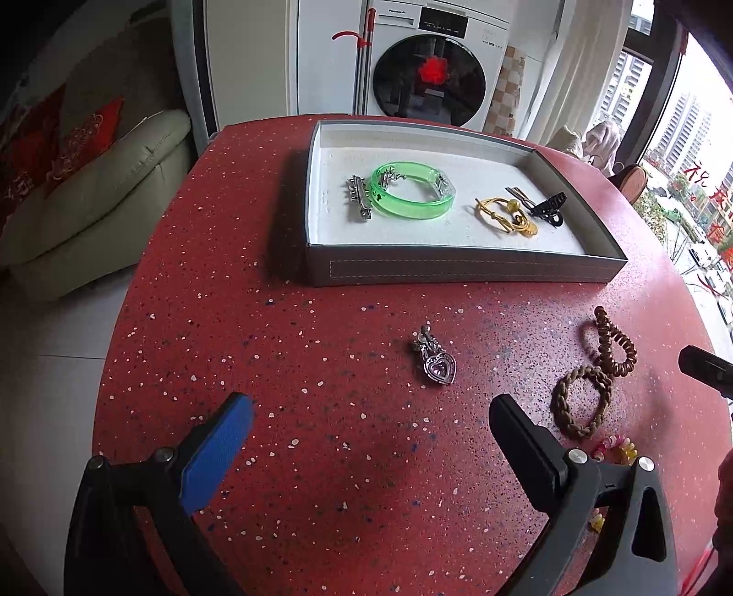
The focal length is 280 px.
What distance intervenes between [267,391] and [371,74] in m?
1.218

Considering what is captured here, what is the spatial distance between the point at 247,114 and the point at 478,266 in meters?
0.957

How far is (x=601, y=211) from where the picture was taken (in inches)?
11.98

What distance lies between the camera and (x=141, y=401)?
0.421 feet

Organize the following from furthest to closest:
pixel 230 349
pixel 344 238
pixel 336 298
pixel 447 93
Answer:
pixel 447 93, pixel 344 238, pixel 336 298, pixel 230 349

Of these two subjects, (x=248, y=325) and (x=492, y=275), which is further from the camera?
(x=492, y=275)

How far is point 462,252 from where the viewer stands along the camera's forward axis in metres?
0.163

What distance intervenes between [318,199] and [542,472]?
240mm

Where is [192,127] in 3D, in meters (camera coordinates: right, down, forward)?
(-0.637, -0.668, 0.701)

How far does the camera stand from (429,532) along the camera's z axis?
0.353 feet

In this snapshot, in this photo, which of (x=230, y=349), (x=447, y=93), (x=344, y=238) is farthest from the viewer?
(x=447, y=93)

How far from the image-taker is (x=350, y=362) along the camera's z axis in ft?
0.509

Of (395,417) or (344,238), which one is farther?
(344,238)

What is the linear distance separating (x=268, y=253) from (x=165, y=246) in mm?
105

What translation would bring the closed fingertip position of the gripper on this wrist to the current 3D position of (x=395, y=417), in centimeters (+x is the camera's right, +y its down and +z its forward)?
(1.4, 1.9, 1.0)

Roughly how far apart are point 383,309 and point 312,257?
0.176 feet

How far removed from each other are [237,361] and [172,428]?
59mm

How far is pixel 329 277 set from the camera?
17.2cm

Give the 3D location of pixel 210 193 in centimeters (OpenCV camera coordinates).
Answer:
(-16.1, -12.2, 23.7)

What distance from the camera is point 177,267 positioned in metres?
0.184

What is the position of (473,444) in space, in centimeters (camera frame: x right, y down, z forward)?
(5.6, 7.1, 13.4)

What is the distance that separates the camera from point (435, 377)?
14.8 cm

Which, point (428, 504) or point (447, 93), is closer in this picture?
point (428, 504)

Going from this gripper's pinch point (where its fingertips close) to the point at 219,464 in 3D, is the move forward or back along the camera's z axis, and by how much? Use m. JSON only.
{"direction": "back", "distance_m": 0.055}

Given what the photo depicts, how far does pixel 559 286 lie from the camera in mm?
203

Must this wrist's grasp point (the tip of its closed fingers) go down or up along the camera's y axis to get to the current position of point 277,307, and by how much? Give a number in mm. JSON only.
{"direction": "up", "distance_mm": 38}

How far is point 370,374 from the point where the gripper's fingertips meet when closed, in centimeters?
2.2
